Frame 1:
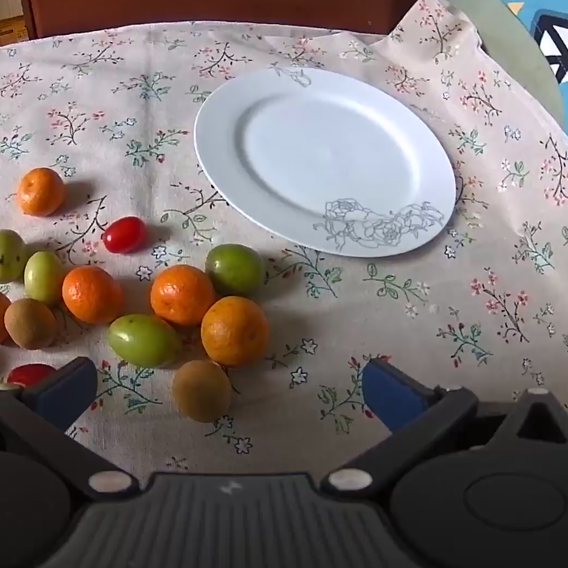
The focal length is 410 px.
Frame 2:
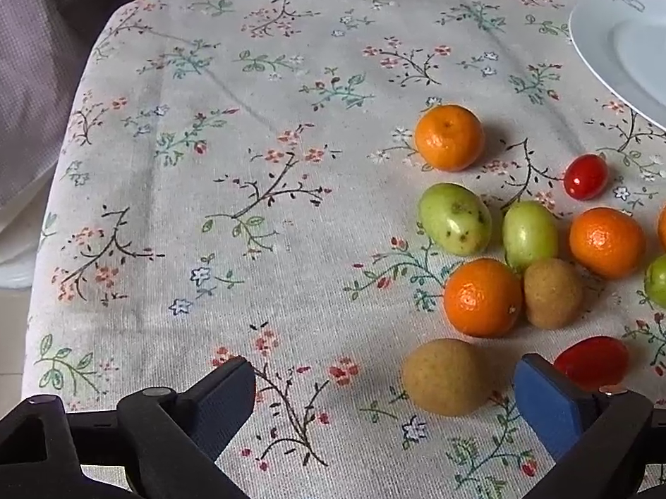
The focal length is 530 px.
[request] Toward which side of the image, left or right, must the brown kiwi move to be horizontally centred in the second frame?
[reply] left
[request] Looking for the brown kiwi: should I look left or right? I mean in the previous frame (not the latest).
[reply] left
